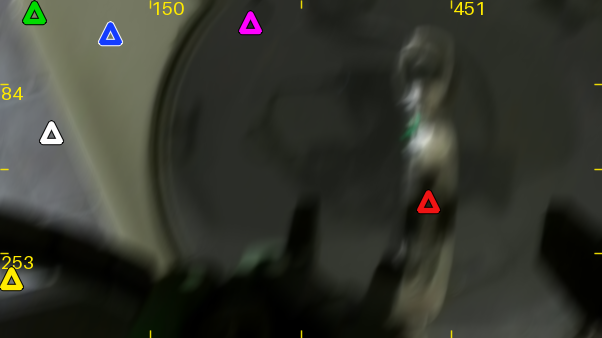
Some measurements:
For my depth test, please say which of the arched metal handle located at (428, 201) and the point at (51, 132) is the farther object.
The point at (51, 132).
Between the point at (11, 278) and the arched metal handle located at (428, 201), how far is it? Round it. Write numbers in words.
One hundred fifty-seven centimetres.
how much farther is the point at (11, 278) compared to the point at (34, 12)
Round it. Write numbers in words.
One hundred eighteen centimetres.
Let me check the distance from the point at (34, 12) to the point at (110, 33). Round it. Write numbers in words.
Four centimetres.
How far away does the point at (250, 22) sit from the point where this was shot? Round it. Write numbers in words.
Twenty centimetres.
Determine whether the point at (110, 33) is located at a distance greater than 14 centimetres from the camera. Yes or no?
Yes.
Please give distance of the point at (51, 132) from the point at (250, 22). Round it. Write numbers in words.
One hundred twenty-two centimetres.
